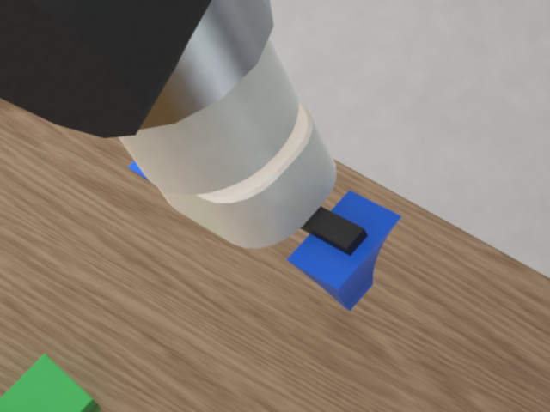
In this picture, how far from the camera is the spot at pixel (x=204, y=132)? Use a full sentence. The camera sees the spot at pixel (x=204, y=132) at a depth of 428 millimeters.
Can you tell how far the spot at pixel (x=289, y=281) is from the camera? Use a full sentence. The spot at pixel (x=289, y=281) sits 823 millimeters from the camera.
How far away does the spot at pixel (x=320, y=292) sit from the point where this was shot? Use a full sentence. From the viewpoint of this photo, the spot at pixel (x=320, y=292) is 821 millimeters away.
